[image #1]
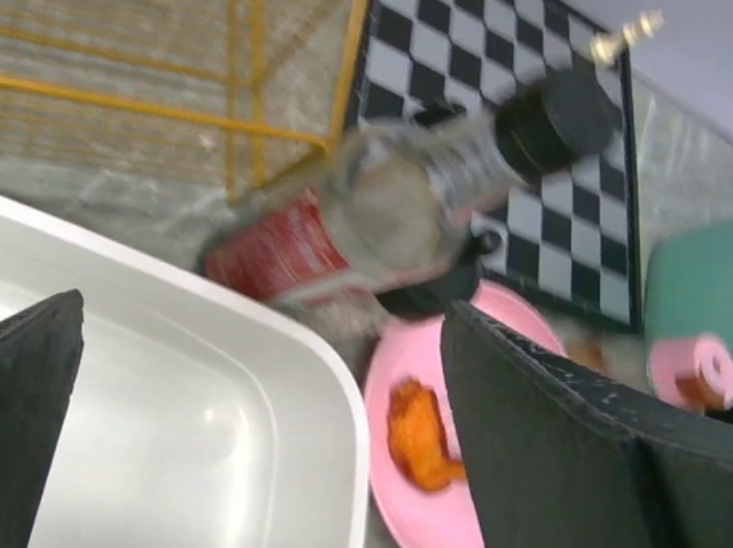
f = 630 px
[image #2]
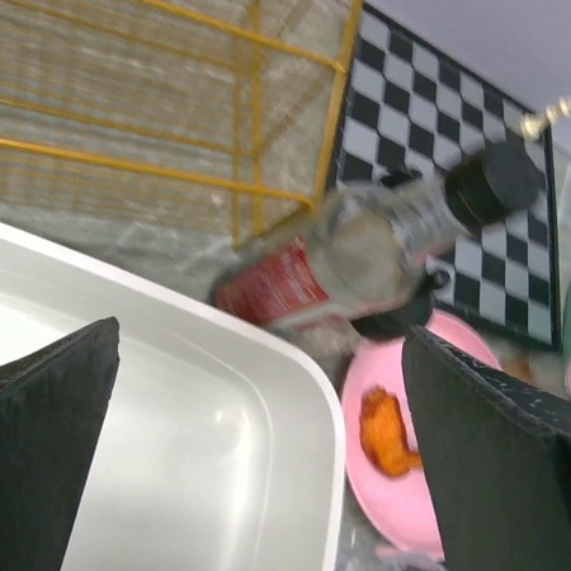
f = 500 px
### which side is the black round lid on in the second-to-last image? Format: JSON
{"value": "right"}

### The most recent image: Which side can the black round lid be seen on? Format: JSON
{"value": "right"}

